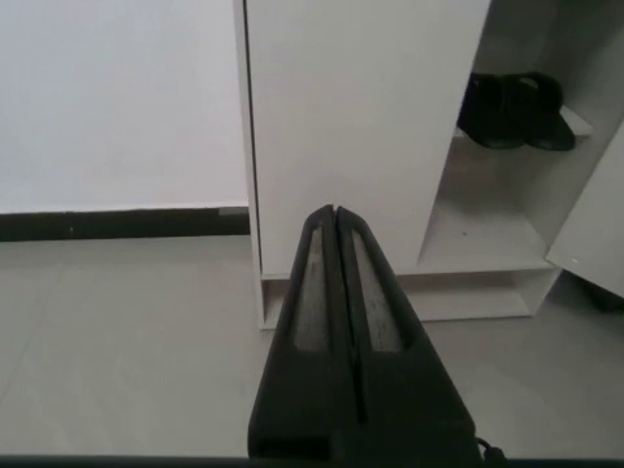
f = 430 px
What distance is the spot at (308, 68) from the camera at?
0.411 meters.
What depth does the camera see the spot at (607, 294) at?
0.766 meters.
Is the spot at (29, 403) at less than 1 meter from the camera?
Yes.
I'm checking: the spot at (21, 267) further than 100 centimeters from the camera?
No.
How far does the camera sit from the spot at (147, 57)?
0.637 meters.
